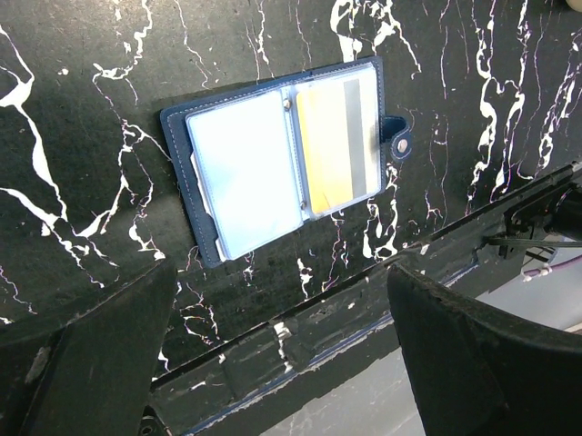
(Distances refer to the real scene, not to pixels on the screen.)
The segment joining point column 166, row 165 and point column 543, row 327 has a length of 189 mm.
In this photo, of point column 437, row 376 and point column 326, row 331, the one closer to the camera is point column 437, row 376.
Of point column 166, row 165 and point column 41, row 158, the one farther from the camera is point column 166, row 165.
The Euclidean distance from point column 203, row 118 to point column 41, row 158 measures 83 mm.
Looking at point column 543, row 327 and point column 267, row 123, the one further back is point column 267, row 123.
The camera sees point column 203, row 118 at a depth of 193 mm.
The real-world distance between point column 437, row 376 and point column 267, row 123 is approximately 164 mm.
